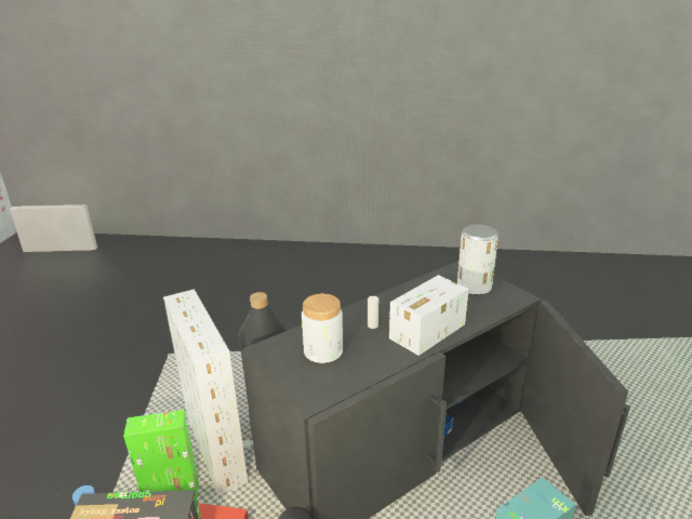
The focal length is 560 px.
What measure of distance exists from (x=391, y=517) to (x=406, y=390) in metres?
0.252

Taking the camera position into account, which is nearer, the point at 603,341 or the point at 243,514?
the point at 243,514

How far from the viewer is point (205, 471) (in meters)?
1.046

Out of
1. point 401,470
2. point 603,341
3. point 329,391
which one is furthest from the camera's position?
point 603,341

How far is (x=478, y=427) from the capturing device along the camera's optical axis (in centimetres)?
112.1

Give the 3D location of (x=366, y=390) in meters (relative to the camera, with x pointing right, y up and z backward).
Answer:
(0.030, -0.196, -0.829)

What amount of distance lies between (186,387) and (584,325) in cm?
217.2

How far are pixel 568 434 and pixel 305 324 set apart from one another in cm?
51.3

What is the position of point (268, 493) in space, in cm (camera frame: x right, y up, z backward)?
(-13.9, -42.1, -100.2)

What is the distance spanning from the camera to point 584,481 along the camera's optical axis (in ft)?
3.083

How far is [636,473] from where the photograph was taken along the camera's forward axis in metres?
1.028

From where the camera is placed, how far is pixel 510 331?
44.06 inches

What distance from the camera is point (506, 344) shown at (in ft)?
3.740

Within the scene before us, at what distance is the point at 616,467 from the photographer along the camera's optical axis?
1.040 metres

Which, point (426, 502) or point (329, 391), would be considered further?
point (426, 502)

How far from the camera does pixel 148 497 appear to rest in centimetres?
75.2

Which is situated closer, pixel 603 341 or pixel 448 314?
pixel 448 314

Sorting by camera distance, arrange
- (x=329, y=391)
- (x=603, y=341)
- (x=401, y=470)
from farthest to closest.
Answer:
(x=603, y=341)
(x=401, y=470)
(x=329, y=391)

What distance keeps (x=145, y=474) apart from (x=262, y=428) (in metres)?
0.212

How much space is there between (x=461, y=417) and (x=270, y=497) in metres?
0.413

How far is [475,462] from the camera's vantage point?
3.466 feet

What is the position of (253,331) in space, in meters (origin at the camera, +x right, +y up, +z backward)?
(-0.167, -0.130, -1.004)

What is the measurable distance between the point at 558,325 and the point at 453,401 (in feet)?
0.750
